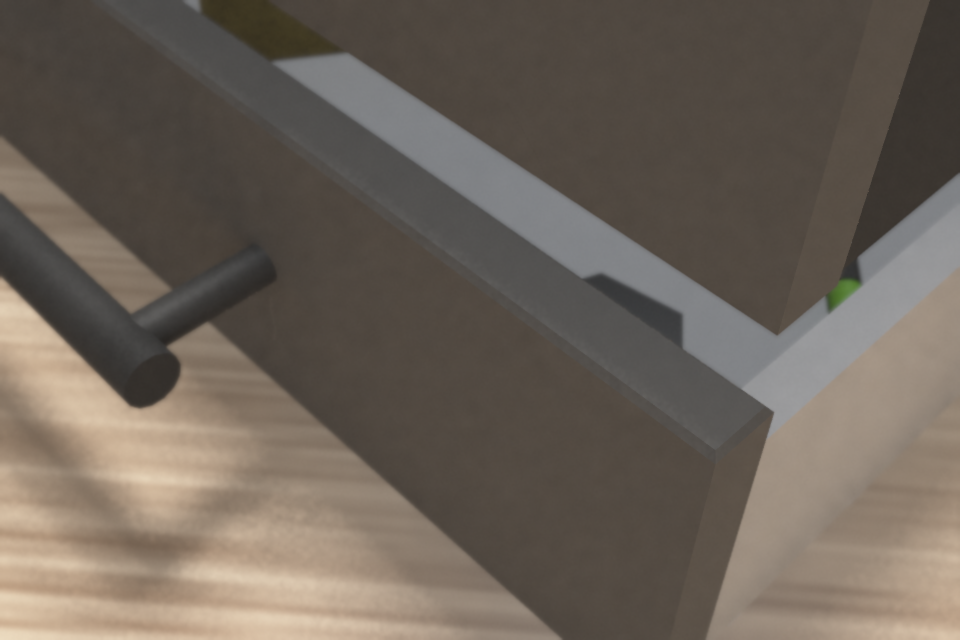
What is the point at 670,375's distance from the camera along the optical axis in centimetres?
16.0

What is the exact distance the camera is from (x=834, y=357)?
0.180m

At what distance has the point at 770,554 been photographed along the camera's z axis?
0.684 feet

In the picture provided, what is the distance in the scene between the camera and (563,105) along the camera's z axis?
0.149m

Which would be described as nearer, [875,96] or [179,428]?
[875,96]

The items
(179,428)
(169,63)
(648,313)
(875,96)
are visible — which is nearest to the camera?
(875,96)

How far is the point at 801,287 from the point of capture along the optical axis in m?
0.139

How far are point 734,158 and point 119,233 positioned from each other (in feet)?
0.574

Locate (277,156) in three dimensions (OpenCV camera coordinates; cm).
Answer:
(-3.2, -2.6, 19.7)

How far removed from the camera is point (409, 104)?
31.1 cm

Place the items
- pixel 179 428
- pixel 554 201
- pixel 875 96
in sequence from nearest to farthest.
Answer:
1. pixel 875 96
2. pixel 179 428
3. pixel 554 201

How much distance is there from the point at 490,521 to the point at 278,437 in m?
0.067

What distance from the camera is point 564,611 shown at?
0.669ft

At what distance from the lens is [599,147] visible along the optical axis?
0.148 metres

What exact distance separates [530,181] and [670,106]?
15.6cm

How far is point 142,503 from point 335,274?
75 millimetres

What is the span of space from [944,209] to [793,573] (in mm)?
101

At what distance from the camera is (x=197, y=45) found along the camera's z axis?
20.9cm

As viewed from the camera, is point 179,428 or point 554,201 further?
point 554,201

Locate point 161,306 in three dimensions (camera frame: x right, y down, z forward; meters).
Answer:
(-0.054, -0.002, 0.209)

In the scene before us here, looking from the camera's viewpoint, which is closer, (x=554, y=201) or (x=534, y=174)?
(x=534, y=174)

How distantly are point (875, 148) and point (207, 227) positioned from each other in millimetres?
138

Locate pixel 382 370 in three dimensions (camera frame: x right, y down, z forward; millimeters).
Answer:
(-16, 8, 208)
